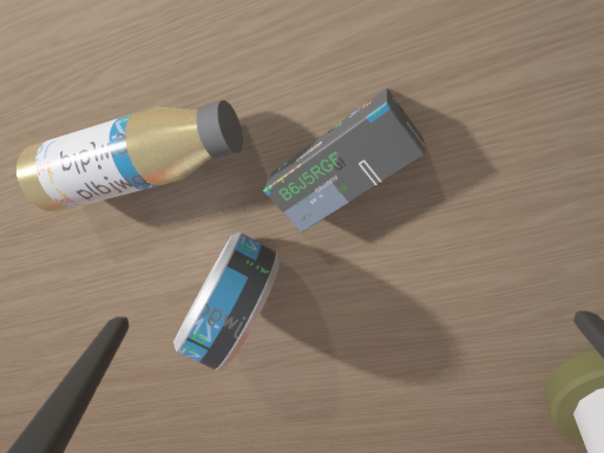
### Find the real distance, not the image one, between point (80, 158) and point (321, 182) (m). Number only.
0.138

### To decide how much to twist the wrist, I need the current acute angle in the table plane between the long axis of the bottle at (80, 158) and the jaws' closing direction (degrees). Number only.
17

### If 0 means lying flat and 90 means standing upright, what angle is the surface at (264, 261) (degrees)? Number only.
88

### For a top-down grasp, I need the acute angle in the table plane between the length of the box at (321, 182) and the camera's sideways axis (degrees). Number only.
40

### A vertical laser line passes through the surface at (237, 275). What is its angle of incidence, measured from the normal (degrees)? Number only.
65

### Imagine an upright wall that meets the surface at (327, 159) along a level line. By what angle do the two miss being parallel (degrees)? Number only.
90

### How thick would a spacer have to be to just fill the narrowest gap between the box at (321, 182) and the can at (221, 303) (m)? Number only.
0.023

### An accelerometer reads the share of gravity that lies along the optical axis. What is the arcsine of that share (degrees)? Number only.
56

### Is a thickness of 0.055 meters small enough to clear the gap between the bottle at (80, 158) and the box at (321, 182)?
no

